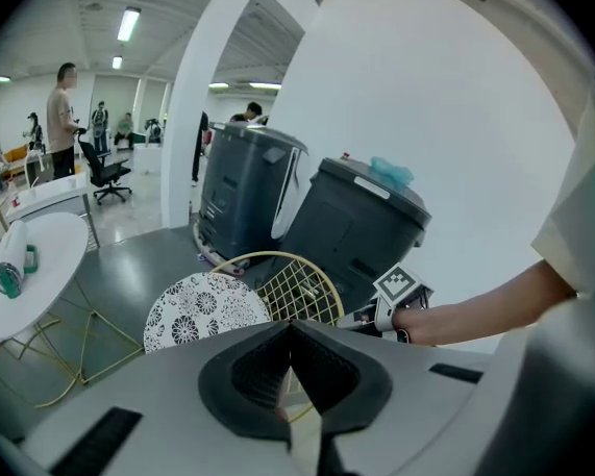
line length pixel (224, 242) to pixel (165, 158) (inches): 36
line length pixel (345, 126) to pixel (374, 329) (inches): 54
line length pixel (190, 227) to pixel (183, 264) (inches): 20
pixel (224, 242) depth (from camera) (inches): 44
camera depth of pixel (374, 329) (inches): 10
